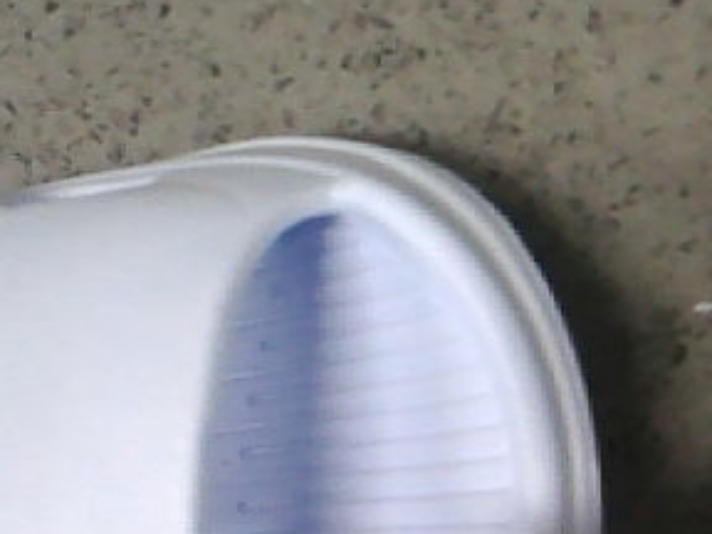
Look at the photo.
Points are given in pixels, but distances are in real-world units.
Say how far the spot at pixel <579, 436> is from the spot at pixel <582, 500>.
0.3 in
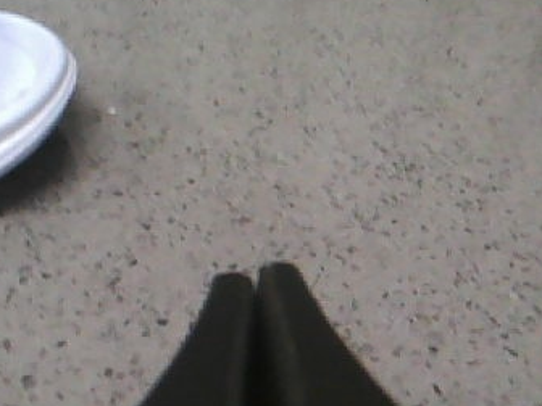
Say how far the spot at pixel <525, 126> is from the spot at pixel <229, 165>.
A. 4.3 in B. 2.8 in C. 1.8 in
A
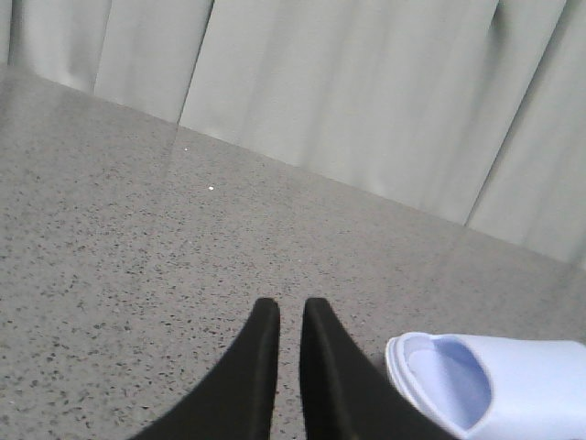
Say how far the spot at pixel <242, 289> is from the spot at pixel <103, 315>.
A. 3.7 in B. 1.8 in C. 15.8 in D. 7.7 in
A
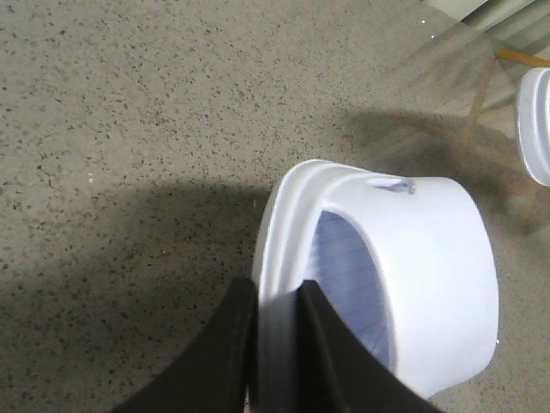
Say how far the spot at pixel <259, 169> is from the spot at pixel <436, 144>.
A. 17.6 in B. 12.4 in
B
